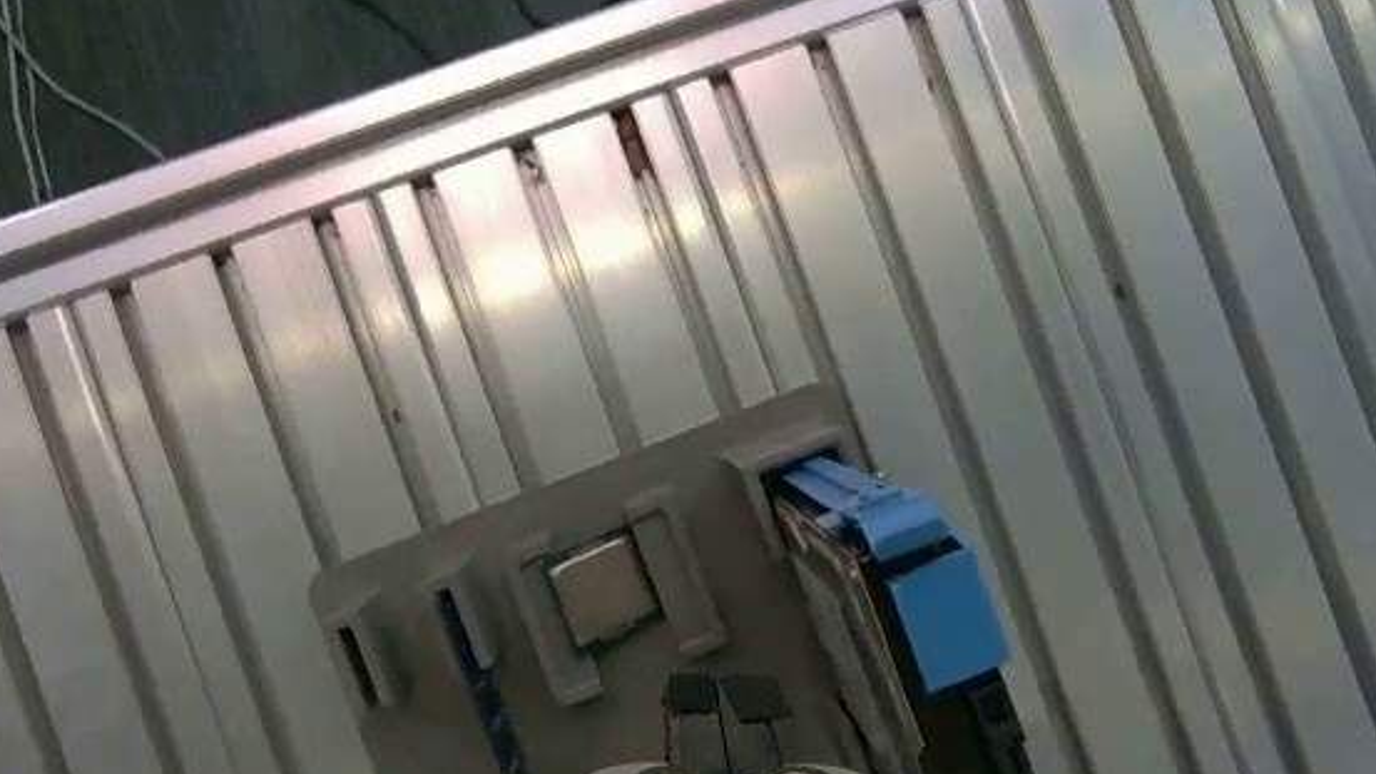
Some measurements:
Width-wise, the small square processor chip comes in at 0.033 metres.
The small square processor chip is at a depth of 0.352 metres.
